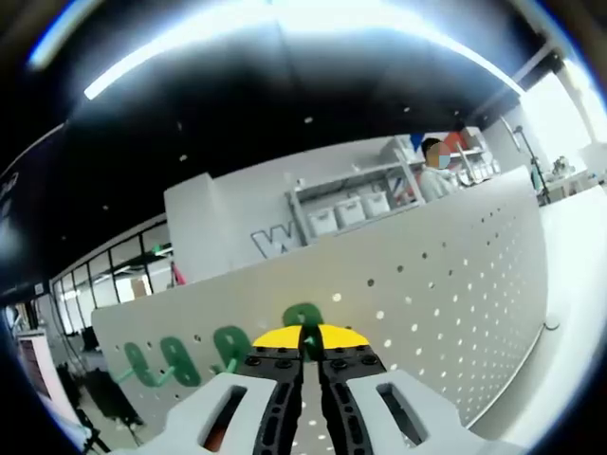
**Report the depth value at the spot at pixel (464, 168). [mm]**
2705

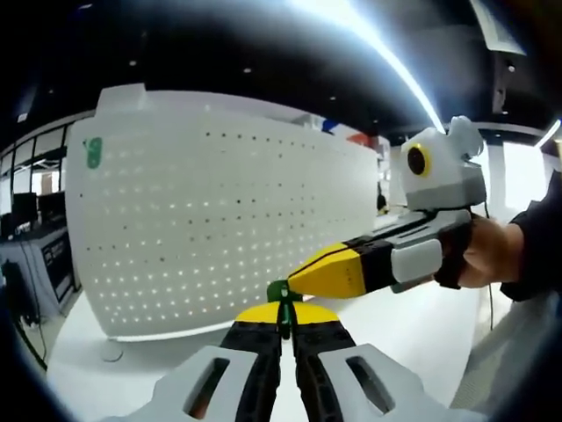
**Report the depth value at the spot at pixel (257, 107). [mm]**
2712

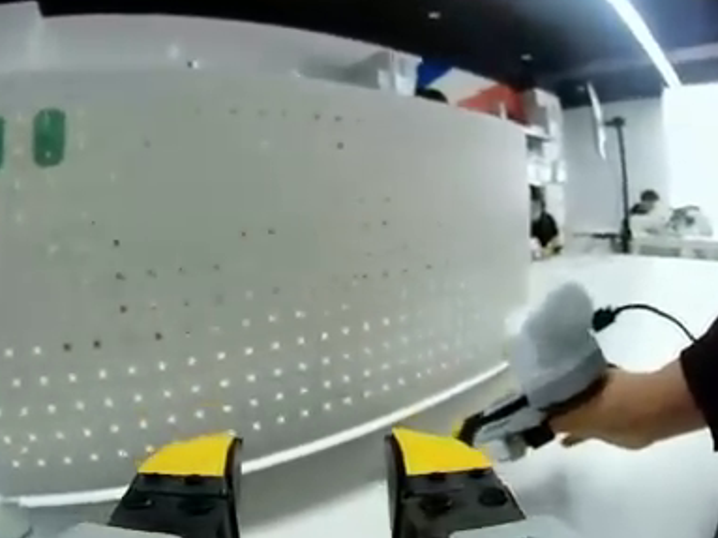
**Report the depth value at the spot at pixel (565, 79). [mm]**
4256

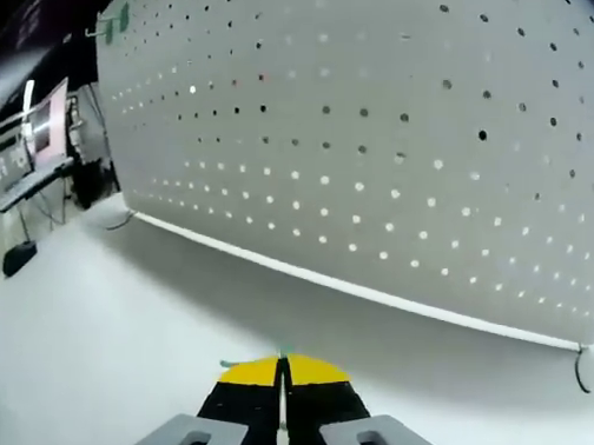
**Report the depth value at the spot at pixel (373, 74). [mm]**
128

